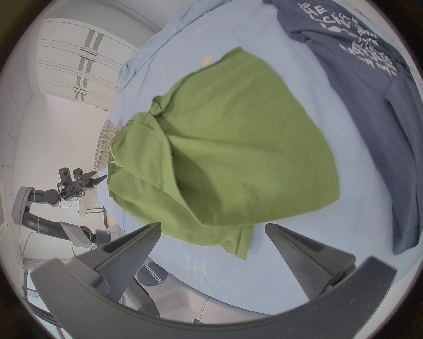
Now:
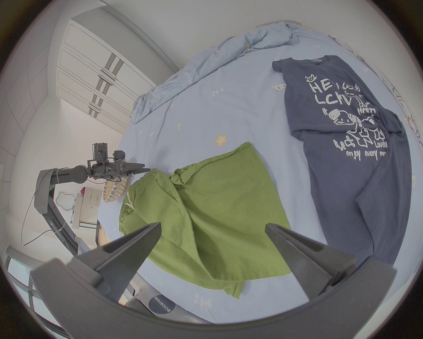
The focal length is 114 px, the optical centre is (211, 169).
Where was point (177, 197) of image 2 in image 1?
[156, 126]
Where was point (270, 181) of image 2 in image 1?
[272, 72]
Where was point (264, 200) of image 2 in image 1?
[269, 94]
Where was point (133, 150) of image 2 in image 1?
[119, 114]
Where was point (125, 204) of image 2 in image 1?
[111, 163]
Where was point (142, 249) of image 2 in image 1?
on the gripper
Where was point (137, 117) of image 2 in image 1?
[123, 83]
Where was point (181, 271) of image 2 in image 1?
[163, 222]
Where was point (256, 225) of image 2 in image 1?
[263, 128]
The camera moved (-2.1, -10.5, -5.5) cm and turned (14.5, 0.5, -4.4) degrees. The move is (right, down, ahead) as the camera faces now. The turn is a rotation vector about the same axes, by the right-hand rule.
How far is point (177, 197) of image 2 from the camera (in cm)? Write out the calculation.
Match in image 1: (156, 126)
Lens distortion: too large to triangulate
Estimated depth ≈ 25.5 cm
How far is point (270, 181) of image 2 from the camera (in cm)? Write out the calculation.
Match in image 1: (272, 72)
Lens distortion: too large to triangulate
Estimated depth ≈ 18.8 cm
